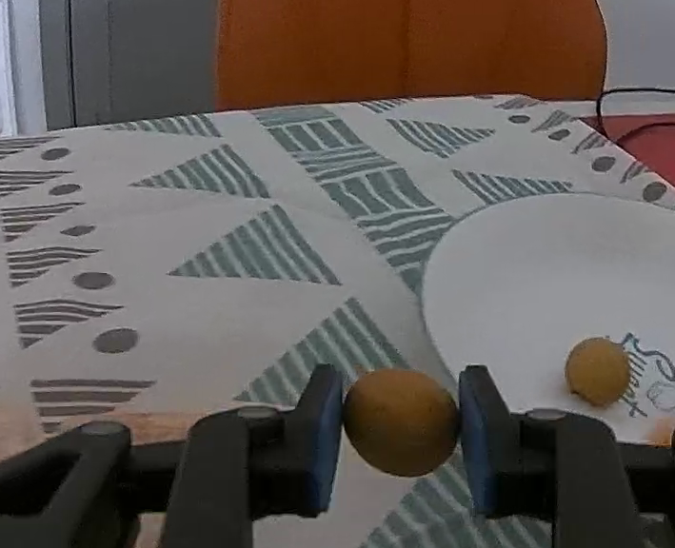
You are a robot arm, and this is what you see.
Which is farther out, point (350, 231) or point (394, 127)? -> Point (394, 127).
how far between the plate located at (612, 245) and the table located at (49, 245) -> 28.1 cm.
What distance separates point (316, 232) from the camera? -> 36.1 cm.
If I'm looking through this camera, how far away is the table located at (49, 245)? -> 33.1 cm.
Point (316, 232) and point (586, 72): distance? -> 54.5 cm.
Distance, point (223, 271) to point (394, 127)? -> 20.2 cm.
